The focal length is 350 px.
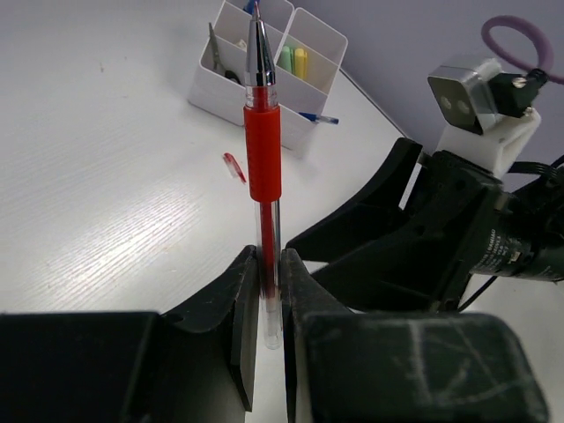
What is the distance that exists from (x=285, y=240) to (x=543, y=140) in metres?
0.552

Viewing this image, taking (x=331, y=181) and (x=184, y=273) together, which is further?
(x=331, y=181)

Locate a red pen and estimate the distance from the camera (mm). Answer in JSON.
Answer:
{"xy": [263, 151], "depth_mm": 99}

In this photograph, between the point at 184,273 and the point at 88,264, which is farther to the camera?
the point at 184,273

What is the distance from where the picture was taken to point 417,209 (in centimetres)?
24.1

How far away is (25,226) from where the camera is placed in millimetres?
335

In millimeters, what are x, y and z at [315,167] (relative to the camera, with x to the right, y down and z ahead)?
(50, -80, 567)

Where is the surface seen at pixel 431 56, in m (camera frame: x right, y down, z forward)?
(0.295, -0.321, 0.687)

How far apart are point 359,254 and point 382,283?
24 mm

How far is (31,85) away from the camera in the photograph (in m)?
0.407

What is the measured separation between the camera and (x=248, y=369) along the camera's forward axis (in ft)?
0.282

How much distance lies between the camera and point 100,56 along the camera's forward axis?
472mm

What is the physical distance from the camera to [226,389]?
0.213ft

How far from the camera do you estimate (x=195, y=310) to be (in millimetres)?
80

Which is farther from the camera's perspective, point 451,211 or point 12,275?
point 12,275

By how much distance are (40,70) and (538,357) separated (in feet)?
2.895

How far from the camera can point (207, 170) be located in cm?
46.6

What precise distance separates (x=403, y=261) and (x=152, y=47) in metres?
0.513
